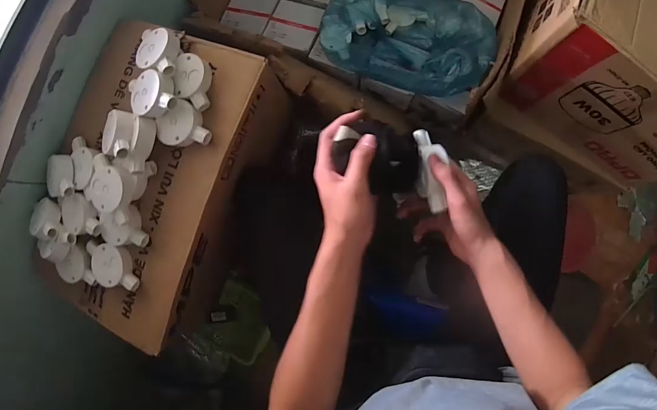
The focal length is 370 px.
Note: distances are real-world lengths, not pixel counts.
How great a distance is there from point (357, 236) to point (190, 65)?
328 millimetres

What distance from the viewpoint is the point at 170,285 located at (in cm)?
50.0

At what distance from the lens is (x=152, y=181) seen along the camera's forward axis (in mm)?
515

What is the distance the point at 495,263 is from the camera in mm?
413

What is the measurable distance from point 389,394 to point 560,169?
1.503 feet

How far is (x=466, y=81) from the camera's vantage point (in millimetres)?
710

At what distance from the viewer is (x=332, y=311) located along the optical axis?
1.415ft

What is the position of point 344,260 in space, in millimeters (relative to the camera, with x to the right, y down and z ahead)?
(18, 64, 429)

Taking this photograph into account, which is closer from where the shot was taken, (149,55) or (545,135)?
(149,55)

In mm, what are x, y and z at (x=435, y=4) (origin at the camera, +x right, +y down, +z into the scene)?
(212, -411, 659)

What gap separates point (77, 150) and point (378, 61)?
0.614m

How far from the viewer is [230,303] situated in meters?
1.079

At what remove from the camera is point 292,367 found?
0.418 metres

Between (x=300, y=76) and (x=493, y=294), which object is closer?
(x=493, y=294)

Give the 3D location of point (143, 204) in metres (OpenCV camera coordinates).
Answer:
(-0.282, -0.002, 0.515)

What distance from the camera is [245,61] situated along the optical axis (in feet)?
1.607

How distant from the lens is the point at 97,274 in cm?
48.7

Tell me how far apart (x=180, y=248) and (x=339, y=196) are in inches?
9.76

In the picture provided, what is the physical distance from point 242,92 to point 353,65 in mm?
338

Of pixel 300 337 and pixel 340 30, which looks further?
pixel 340 30

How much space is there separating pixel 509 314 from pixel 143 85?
0.573 metres
